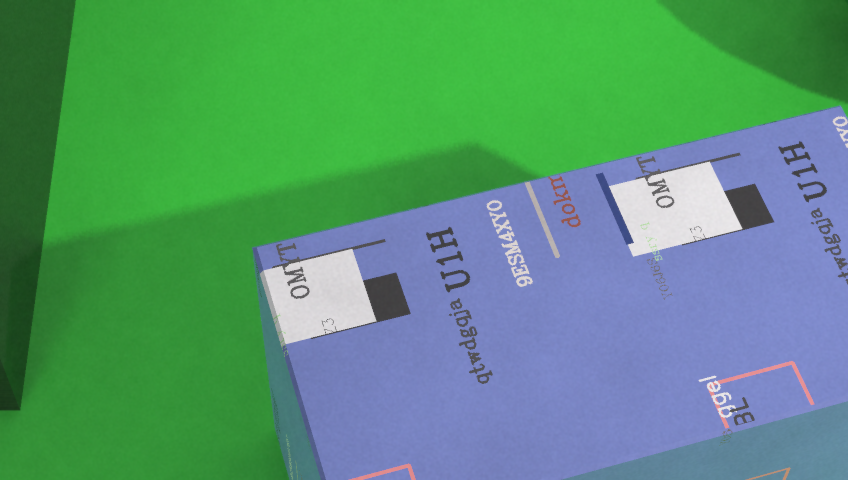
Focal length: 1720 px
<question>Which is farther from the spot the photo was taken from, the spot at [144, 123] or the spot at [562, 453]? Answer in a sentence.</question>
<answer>The spot at [144, 123] sits farther back.</answer>
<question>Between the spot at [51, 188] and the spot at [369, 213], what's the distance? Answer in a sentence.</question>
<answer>I'd say 3.1 in.</answer>
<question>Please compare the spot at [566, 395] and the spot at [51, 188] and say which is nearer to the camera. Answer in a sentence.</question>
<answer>The spot at [566, 395] is closer to the camera.</answer>
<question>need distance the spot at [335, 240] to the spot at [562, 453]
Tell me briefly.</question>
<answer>Around 2.4 in.</answer>
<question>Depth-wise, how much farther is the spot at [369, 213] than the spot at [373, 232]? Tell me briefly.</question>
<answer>About 3.7 in further away.</answer>
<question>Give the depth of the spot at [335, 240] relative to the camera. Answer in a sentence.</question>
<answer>The camera is 12.9 in from the spot at [335, 240].</answer>
